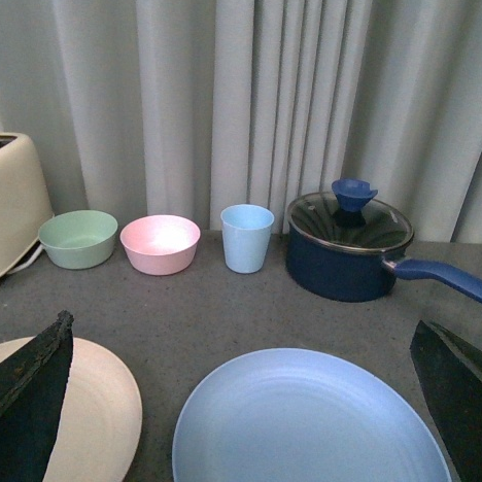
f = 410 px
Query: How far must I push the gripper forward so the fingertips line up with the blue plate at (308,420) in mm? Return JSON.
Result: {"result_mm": 172}
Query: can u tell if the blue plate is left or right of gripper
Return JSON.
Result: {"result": "right"}
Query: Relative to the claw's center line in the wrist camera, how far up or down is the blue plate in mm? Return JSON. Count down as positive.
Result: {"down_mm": 270}
